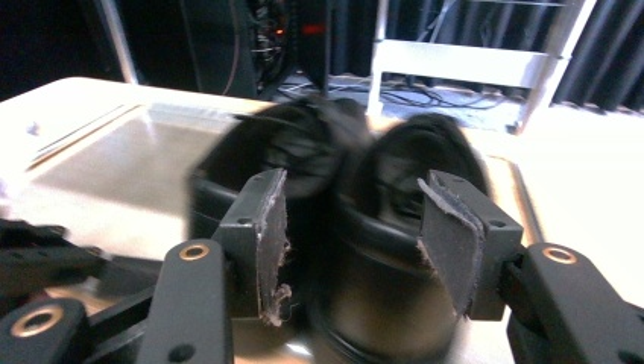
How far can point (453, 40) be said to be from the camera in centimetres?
180.5

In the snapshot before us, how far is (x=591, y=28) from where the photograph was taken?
5.155 ft

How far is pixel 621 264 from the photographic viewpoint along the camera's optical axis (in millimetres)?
250

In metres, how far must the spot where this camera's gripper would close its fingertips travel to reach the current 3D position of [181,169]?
0.268

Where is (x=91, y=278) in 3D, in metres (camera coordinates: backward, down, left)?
(-0.176, 0.052, 0.123)

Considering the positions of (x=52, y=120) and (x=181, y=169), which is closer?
(x=181, y=169)

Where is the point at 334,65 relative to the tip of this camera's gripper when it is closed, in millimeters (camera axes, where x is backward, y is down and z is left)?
(-1996, -747, -77)

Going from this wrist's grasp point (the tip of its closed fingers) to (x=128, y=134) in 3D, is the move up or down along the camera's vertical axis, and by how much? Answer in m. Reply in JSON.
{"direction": "up", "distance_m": 0.063}

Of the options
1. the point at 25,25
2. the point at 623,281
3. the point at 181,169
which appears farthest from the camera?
the point at 25,25

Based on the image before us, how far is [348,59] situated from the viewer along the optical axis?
2.069m

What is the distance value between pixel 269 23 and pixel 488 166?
1641 mm

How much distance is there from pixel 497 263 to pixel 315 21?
185.5cm

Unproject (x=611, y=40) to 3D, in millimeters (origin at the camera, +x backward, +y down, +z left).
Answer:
(-1573, -679, -1388)

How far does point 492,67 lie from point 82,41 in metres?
1.802

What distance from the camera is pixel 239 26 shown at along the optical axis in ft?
4.132

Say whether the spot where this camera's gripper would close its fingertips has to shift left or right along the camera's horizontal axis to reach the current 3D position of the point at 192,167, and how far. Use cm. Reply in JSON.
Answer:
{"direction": "left", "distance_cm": 14.1}

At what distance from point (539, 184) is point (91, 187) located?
1.425ft

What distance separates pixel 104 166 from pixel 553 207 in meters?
0.438

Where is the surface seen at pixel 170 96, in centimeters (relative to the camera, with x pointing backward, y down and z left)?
(-47.1, -12.3, 21.6)

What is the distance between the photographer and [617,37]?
156.5cm

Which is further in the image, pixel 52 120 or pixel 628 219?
pixel 52 120

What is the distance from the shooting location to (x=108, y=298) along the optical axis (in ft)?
0.589

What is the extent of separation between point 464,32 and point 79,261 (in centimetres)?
202.0

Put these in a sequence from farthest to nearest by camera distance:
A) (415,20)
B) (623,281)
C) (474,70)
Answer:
(415,20)
(474,70)
(623,281)

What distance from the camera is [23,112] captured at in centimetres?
42.2

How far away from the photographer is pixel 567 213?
0.294 metres

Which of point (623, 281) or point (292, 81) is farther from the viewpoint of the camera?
point (292, 81)
